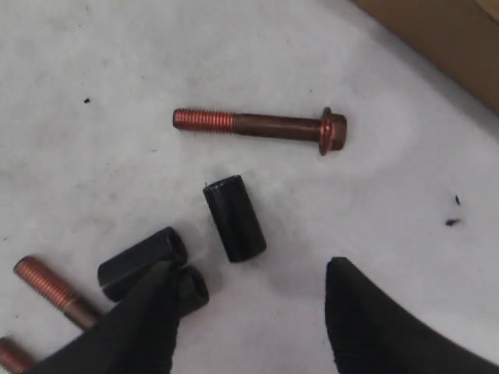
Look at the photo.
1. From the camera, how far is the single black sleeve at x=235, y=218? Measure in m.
Estimated at 0.16 metres.
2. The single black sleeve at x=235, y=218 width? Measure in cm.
Around 2 centimetres across.
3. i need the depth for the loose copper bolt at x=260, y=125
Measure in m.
It's about 0.16 metres away.
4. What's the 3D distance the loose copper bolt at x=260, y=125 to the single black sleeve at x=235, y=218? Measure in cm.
Just about 4 centimetres.
